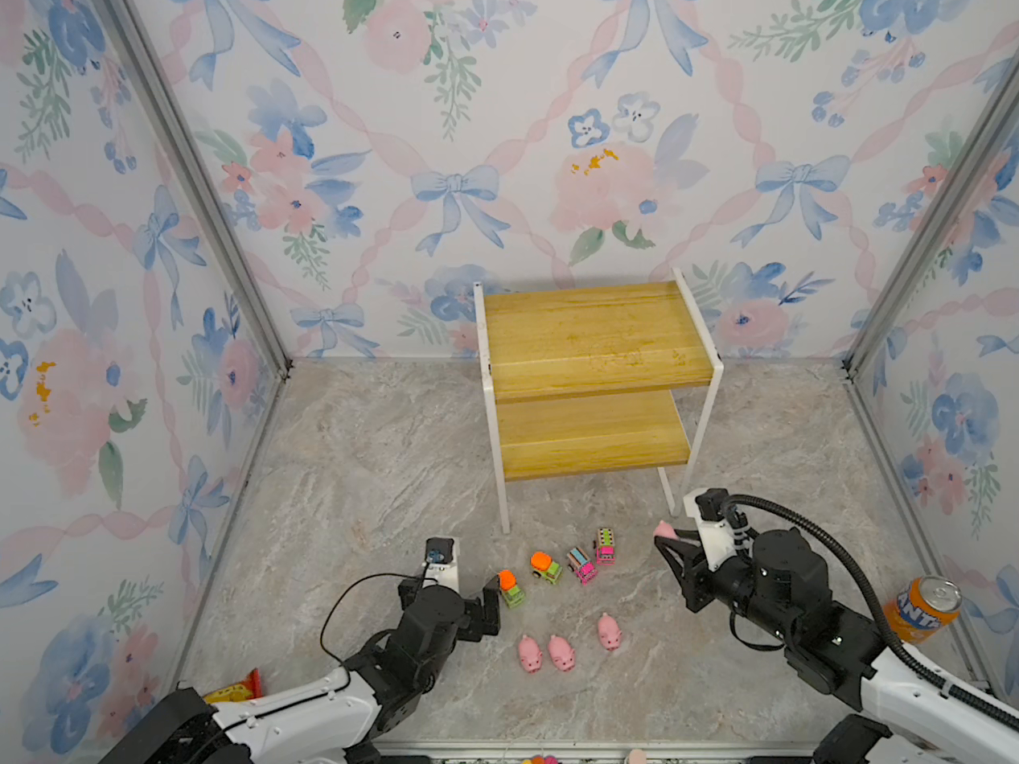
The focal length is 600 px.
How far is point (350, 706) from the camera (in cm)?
58.6
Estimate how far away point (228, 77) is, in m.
0.843
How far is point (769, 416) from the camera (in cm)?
114.6
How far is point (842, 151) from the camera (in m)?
0.924
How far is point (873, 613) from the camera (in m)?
0.541
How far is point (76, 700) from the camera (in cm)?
71.2
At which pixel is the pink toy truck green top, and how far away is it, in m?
(606, 550), 0.935 m
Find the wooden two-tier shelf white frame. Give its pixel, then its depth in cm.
(572, 370), 76.1 cm
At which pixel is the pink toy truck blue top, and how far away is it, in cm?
(577, 560), 92.0 cm
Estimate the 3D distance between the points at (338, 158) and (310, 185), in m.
0.068
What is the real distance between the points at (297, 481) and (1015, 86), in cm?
122.8
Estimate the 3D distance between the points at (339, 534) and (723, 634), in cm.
62.0
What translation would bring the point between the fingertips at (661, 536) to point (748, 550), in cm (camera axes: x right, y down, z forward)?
9.3, 0.6, -6.3
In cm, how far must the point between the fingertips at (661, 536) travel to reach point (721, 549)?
11.4
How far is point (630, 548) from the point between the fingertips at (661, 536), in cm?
17.4
